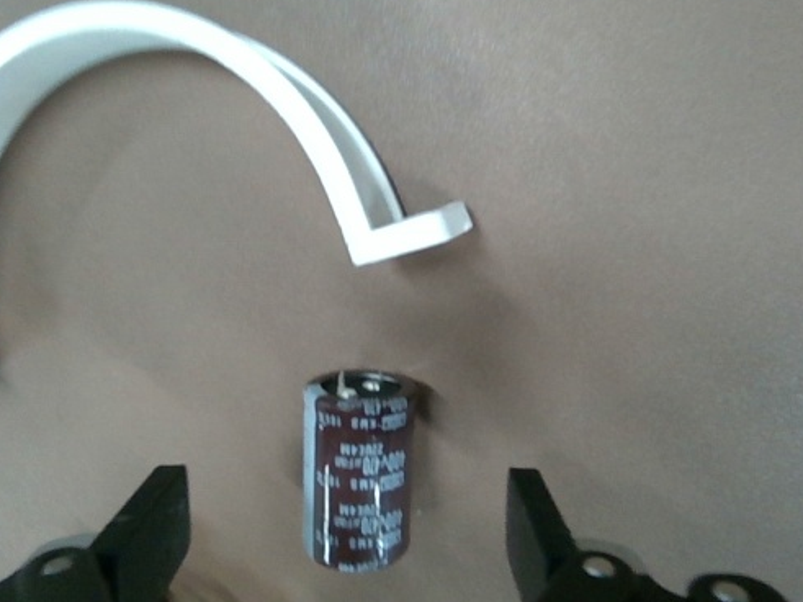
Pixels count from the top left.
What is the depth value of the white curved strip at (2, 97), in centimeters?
18.9

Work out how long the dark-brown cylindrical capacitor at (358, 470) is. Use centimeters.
5.3

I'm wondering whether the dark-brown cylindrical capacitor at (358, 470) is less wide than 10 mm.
no

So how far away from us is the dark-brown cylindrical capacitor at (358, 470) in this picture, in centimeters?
16.1

